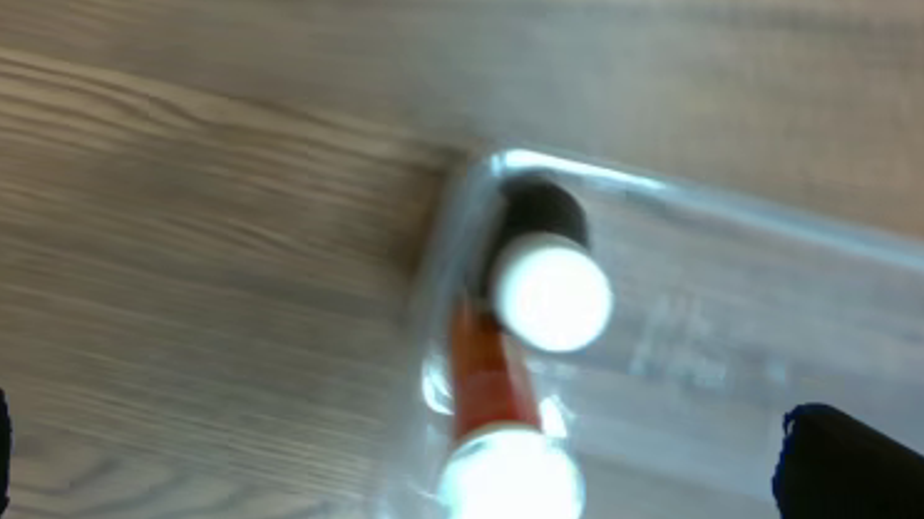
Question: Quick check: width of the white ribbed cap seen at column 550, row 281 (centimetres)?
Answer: Best guess: 3.5 cm.

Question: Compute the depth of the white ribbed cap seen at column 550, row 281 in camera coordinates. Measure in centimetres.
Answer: 21.9 cm from the camera.

